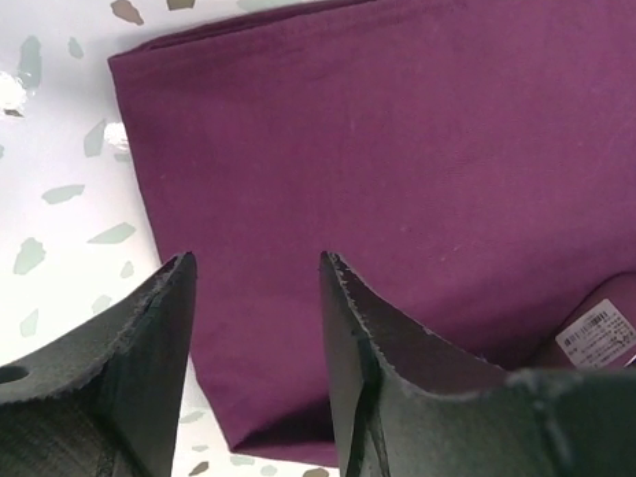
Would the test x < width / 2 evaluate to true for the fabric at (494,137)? No.
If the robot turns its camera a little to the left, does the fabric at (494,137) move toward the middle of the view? No.
